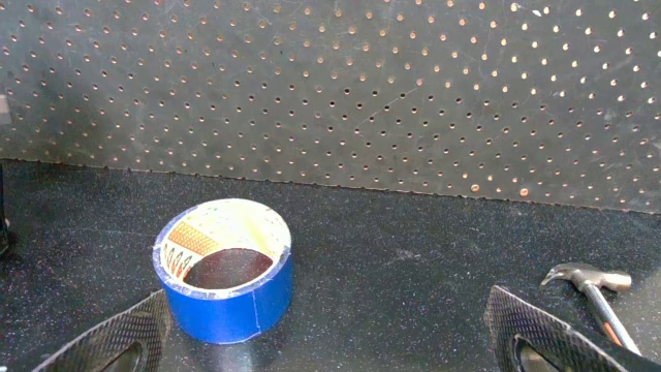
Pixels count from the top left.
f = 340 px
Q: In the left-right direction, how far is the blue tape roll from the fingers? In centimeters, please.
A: 7.1 cm left
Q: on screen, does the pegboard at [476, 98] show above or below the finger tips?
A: Above
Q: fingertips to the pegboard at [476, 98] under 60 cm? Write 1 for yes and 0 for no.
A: 1
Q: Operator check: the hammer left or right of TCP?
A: Right
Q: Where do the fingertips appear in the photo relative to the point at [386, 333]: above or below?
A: Above
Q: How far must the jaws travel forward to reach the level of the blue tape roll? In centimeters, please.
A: Approximately 5.8 cm
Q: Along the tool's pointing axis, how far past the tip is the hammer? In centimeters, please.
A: Approximately 12.2 cm
